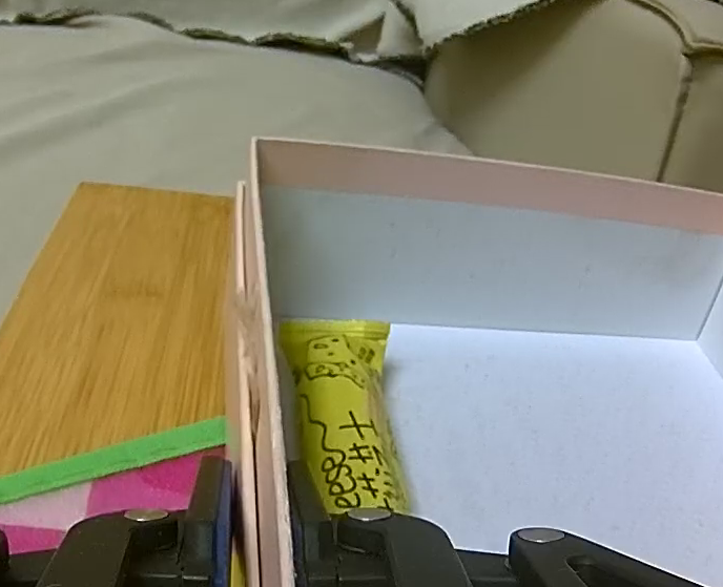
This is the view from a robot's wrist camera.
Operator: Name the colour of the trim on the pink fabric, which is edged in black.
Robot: The trim is green, not black.
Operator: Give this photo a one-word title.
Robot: Unpacking
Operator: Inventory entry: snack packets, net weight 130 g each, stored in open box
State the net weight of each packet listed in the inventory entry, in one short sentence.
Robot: Each packet has a net weight of 130 g.
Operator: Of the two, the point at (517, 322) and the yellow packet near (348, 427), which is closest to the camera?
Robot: The yellow packet near (348, 427).
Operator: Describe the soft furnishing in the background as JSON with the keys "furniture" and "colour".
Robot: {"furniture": "sofa", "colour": "beige"}
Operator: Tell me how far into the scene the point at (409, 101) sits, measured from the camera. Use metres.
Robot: 0.803 metres.
